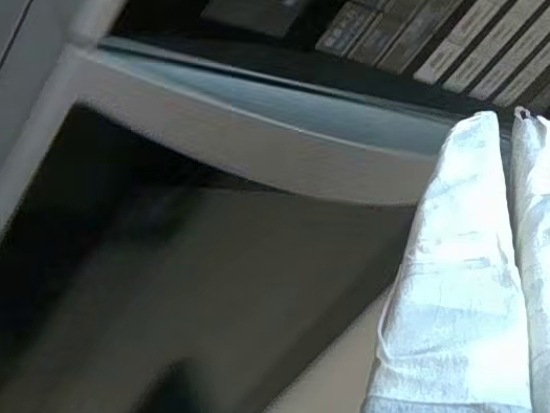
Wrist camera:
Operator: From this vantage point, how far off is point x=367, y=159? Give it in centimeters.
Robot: 25
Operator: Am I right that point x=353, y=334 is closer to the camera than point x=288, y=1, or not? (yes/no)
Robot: no
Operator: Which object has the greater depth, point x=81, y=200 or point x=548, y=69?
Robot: point x=548, y=69
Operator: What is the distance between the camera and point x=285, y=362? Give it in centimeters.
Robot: 47
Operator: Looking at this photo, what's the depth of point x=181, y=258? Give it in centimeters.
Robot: 30
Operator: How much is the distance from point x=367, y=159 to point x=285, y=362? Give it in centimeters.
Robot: 25
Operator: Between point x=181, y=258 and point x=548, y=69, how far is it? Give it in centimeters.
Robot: 18
